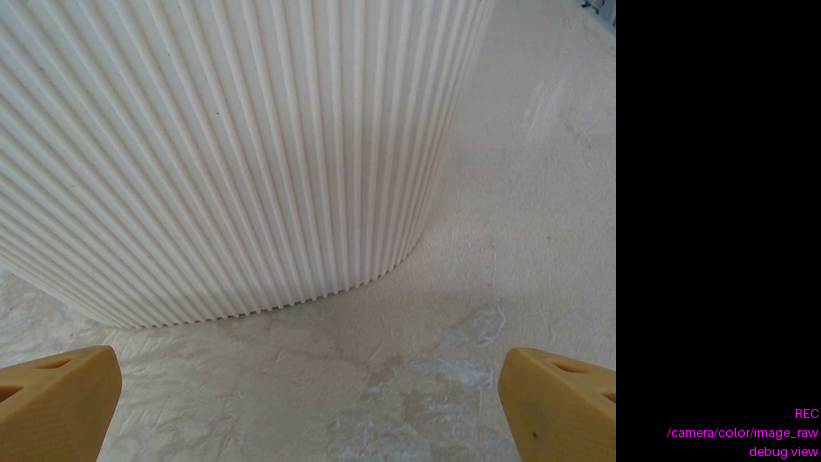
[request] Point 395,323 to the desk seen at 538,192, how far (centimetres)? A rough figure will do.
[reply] 11
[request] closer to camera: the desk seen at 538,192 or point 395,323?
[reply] point 395,323
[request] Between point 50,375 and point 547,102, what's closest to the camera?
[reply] point 50,375
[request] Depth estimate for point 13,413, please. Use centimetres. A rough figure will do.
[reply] 6
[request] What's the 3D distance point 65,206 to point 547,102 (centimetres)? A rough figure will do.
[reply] 27
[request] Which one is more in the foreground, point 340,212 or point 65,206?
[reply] point 65,206
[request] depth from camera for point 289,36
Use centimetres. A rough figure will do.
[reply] 8
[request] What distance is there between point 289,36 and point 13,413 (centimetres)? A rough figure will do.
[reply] 9
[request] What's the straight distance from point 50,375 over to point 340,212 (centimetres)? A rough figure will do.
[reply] 9
